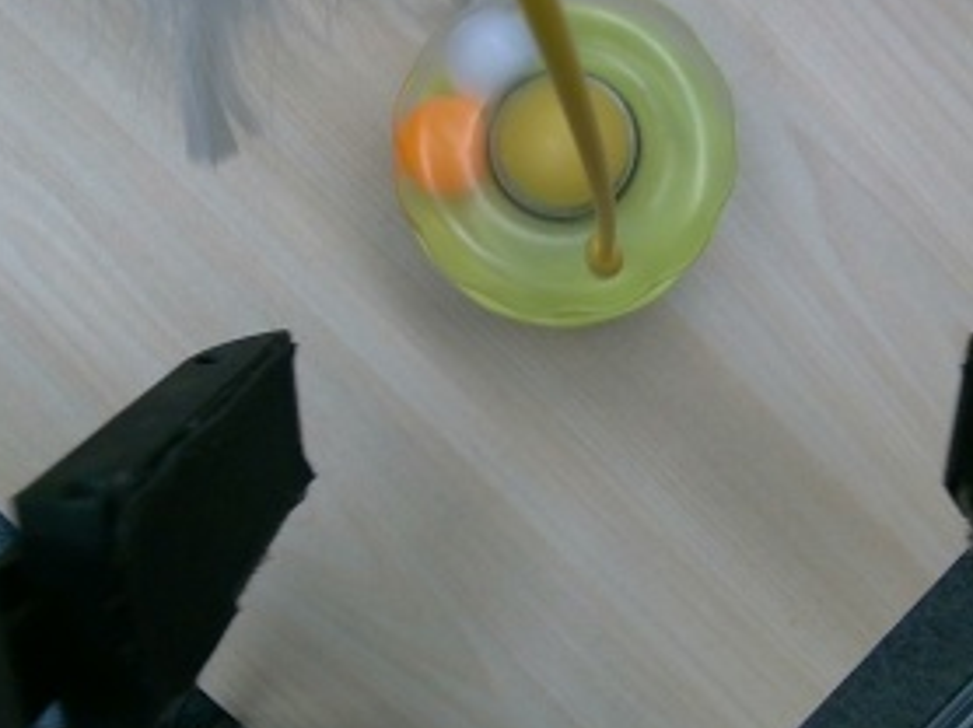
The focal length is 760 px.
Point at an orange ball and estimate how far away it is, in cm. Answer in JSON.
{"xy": [439, 134], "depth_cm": 18.8}
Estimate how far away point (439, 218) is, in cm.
19.1
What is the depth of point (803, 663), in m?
0.257
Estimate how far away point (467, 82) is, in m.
0.188
